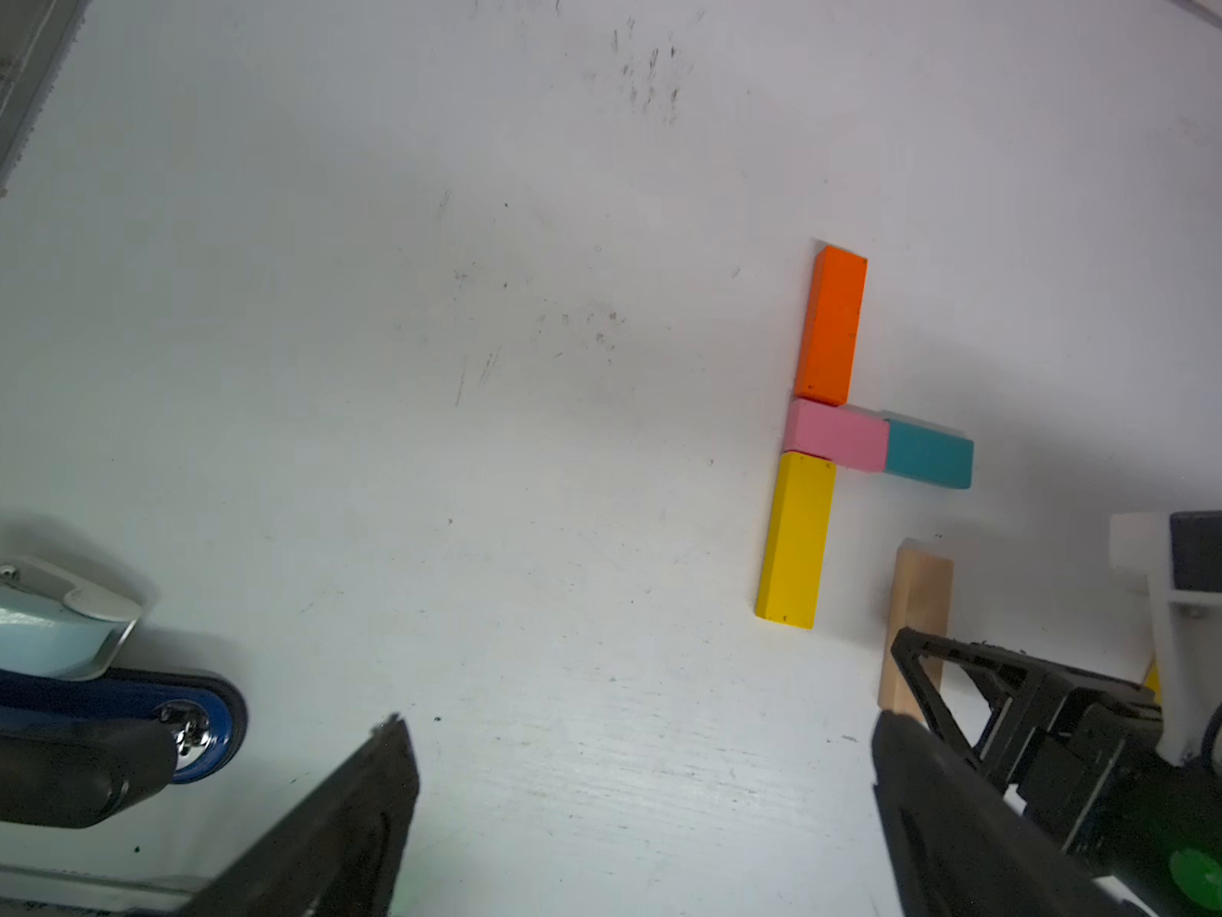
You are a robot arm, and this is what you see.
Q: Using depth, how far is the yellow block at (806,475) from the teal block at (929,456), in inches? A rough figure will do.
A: My estimate is 3 inches.
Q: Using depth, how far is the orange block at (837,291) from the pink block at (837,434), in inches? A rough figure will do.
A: My estimate is 3 inches.
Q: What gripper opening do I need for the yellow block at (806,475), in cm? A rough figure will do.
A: 3 centimetres
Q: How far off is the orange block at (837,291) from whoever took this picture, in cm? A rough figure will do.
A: 31 centimetres or so.
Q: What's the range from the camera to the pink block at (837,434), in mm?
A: Looks like 297 millimetres.
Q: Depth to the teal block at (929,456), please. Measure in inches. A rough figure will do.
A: Its depth is about 12 inches.
